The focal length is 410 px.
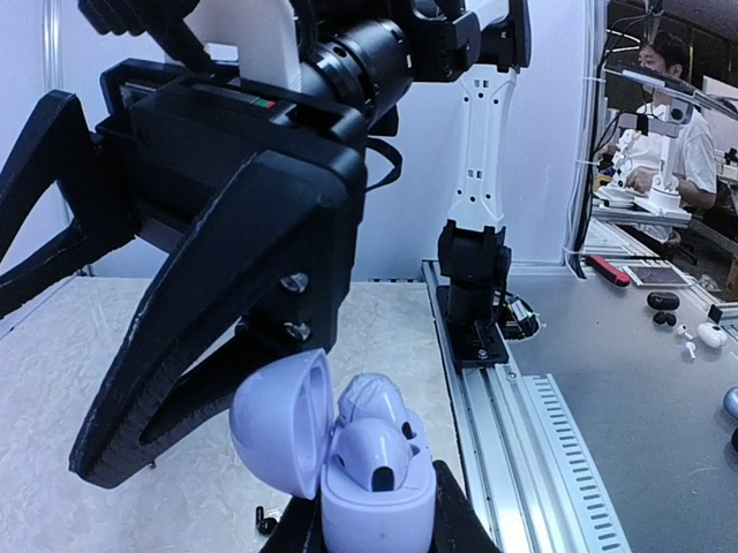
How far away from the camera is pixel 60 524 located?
0.786 feet

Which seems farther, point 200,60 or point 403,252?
point 403,252

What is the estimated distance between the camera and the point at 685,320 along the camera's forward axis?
0.536 metres

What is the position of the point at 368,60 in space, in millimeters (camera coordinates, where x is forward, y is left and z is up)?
(147, 1, 87)

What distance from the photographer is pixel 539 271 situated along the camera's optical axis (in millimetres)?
709

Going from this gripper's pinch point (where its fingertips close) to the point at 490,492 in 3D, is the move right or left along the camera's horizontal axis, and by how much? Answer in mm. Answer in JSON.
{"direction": "right", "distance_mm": 102}

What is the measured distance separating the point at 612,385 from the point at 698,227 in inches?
160.87

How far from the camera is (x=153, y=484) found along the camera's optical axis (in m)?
0.303

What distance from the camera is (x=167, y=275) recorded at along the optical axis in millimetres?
68

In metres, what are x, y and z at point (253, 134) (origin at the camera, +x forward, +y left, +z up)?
(0.082, 0.025, 0.031)

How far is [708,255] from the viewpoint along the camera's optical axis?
2.887 meters

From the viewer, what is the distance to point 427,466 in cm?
6.9

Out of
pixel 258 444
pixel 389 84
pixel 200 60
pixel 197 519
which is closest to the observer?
pixel 258 444

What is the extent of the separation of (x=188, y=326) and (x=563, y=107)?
737 mm

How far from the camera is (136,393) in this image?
0.206ft

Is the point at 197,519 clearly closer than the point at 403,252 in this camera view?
Yes

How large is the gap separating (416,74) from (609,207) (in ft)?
3.743

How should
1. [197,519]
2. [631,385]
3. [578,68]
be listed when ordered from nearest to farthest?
[197,519], [631,385], [578,68]

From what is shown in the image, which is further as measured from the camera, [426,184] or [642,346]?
[426,184]

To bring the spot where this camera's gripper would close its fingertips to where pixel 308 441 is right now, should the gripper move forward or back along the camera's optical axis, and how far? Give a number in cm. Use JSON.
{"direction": "back", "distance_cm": 2.8}

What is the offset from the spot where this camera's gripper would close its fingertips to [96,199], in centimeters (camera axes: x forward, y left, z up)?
(1.7, 9.1, 7.6)

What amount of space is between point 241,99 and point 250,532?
314 millimetres

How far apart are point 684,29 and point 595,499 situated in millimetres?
5485

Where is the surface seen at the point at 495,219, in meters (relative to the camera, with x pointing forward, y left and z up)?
(0.452, -0.144, 0.067)

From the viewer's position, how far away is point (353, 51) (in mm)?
143

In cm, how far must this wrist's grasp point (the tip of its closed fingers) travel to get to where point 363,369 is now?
38.4

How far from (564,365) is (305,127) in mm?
476
